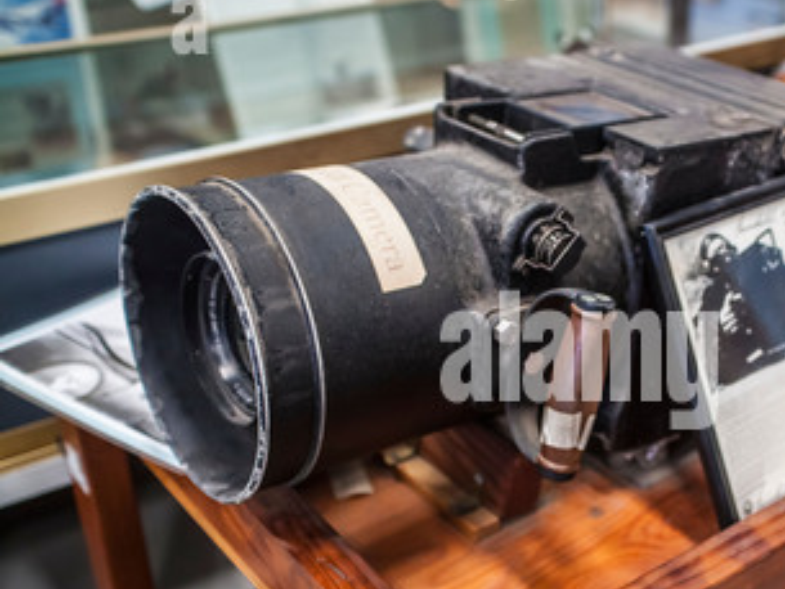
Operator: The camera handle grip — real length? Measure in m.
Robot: 0.13 m or so.
